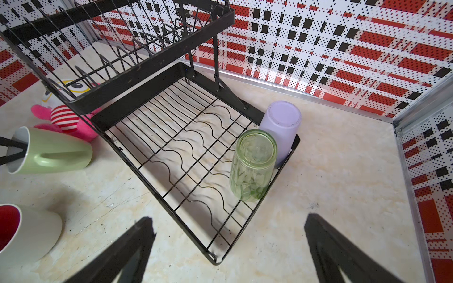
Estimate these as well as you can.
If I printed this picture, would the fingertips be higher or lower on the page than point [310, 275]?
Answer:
higher
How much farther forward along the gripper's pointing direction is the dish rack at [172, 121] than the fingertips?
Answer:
around 351 millimeters
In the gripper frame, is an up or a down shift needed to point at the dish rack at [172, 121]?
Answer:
down
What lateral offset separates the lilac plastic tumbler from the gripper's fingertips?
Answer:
right: 89 millimeters
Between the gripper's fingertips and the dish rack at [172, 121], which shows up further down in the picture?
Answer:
the gripper's fingertips
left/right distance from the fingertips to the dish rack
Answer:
left: 158 millimeters
